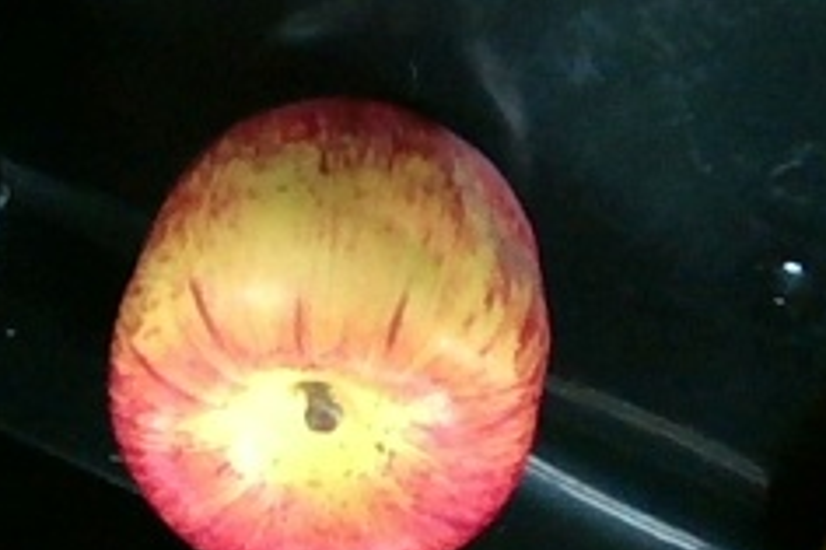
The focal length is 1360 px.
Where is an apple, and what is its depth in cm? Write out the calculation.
Pixel: (334, 310)
Endpoints: (127, 292), (541, 396)
Span in pixels = sqrt((541 - 127)^2 + (396 - 292)^2) = 427 px
Actual span ≈ 6.4 cm
Distance from the camera = focal length * actual span / span in pixels = 1360 * 6.4 / 427 = 20.4 cm
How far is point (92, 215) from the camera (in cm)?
26.3
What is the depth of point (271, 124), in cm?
22.1
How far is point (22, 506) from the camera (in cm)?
27.0
